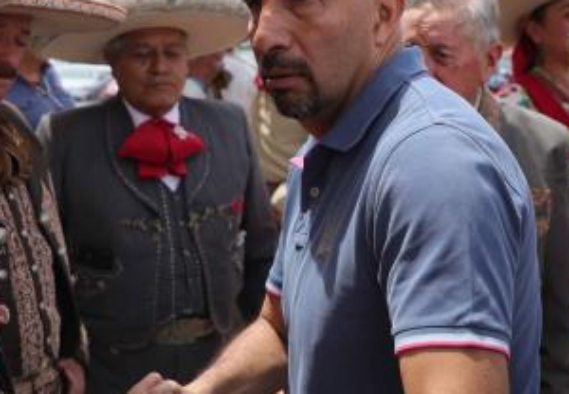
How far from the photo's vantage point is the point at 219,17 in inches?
155

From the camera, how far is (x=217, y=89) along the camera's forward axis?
656 cm

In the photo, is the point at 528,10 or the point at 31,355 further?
the point at 528,10

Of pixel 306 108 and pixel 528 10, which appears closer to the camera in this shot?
pixel 306 108

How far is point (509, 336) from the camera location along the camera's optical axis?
5.16 ft

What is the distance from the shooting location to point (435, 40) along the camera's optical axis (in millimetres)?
3351

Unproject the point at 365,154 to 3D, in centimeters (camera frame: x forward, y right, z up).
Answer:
(185, 16, 9)

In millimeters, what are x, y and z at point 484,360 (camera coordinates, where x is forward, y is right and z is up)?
(1531, 324, -266)

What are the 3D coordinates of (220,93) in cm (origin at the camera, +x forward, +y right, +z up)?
(669, -46, 75)

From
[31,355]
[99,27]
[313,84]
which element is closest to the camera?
[313,84]

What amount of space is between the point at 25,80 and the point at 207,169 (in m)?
2.51

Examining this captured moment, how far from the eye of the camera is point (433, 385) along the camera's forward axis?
150 centimetres

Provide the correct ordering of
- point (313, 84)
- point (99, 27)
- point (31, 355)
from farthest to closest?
point (99, 27) > point (31, 355) > point (313, 84)

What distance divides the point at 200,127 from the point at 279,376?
5.61ft

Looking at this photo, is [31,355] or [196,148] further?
[196,148]

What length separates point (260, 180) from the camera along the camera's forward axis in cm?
405

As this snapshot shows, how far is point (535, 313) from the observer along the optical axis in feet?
6.12

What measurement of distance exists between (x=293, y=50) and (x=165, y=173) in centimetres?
172

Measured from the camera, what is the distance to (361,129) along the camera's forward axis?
6.16 feet

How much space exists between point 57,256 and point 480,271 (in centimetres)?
187

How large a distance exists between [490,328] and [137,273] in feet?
7.16

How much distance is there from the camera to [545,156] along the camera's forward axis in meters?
3.25

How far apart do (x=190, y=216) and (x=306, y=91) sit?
172 cm
